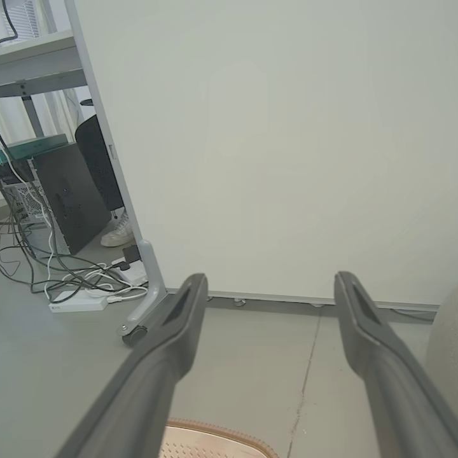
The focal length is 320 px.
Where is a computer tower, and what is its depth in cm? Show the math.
Position in the image: (53, 170)
Opposite edges: (36, 155), (77, 252)
Apparent size = sqrt((77 - 36)**2 + (252 - 155)**2) = 105 px
Actual size ~ 45.6 cm
Distance = focal length * actual size / apparent size = 320 * 45.6 / 105 = 139.0 cm
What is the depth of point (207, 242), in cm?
83.5
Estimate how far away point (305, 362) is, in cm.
72.0
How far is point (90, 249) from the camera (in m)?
1.48
